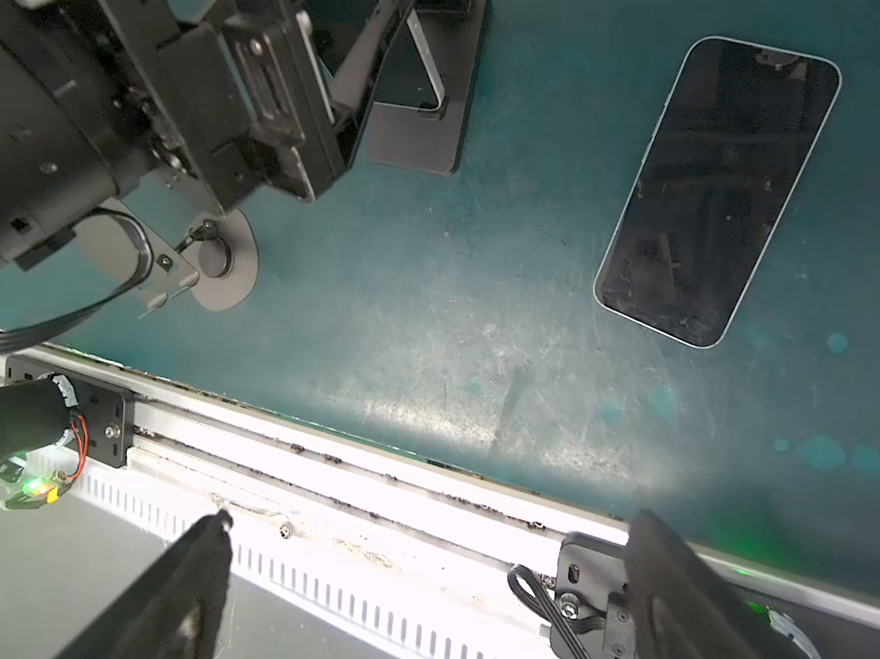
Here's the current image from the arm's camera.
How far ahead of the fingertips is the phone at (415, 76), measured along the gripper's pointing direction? 21.3 cm.
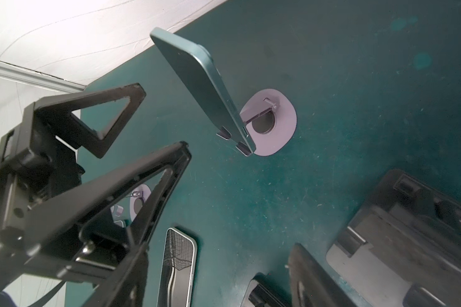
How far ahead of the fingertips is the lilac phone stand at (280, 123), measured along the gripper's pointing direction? 19.4 cm.
